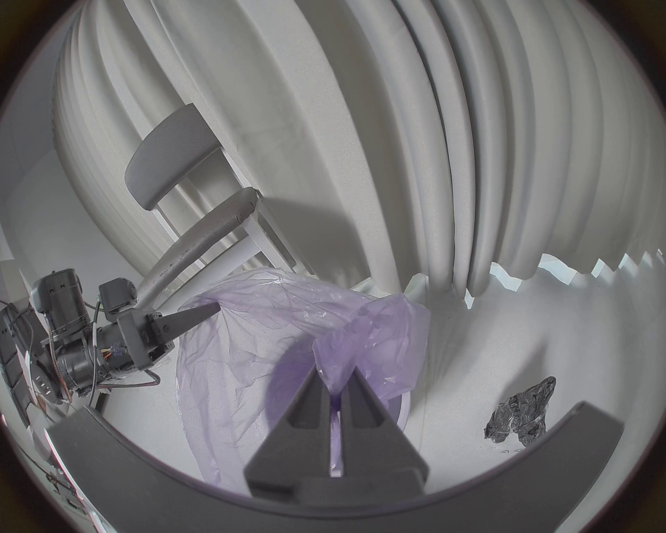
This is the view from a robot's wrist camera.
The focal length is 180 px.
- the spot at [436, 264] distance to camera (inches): 15.5
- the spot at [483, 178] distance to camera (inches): 8.3
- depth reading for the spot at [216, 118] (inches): 9.8
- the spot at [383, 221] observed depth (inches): 13.5
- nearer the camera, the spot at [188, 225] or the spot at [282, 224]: spot at [282, 224]
